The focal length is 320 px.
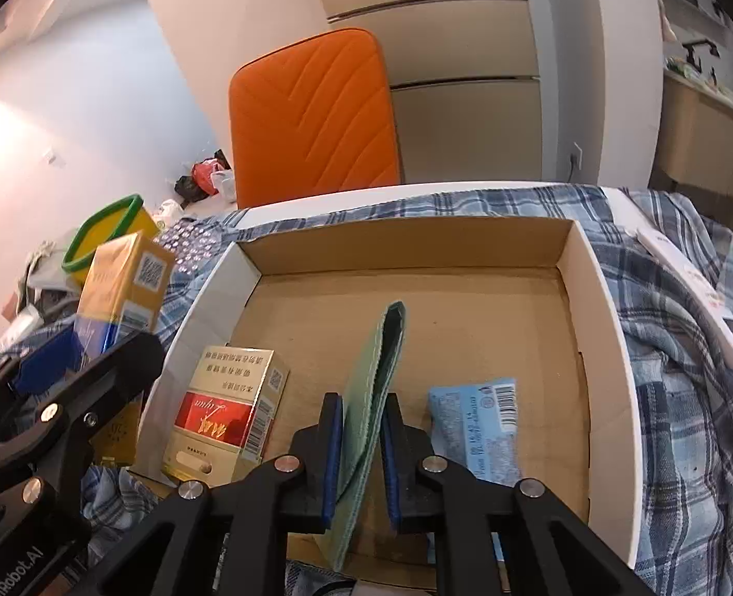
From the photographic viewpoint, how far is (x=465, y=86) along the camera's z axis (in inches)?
26.65

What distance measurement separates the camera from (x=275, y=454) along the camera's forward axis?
0.152m

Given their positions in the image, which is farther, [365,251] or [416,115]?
[416,115]

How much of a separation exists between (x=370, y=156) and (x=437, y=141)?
52.1 centimetres

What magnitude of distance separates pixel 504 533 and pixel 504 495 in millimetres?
10

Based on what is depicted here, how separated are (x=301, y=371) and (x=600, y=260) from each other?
0.215 meters

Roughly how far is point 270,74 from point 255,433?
1.757 ft

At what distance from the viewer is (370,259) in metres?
0.216

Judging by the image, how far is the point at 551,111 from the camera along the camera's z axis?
1.042 m

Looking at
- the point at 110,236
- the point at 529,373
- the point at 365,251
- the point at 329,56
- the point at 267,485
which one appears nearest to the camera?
the point at 267,485

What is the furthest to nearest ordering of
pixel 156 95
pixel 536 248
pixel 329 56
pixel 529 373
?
pixel 156 95, pixel 329 56, pixel 536 248, pixel 529 373

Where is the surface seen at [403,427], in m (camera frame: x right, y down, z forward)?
(0.012, 0.040, 0.092)

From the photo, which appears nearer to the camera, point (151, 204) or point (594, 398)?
point (594, 398)

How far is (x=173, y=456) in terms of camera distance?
0.137 metres

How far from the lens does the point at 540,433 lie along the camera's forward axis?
0.414ft

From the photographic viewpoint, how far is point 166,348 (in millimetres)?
208

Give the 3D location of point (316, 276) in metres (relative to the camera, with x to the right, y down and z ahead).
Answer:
(-0.037, -0.016, 0.233)

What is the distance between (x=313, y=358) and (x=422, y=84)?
2.681 ft

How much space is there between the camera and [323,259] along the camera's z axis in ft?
0.737

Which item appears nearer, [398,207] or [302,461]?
[302,461]

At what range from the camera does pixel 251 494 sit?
0.060 meters

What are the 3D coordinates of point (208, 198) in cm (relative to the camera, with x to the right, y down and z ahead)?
(-137.9, -89.9, 245.3)
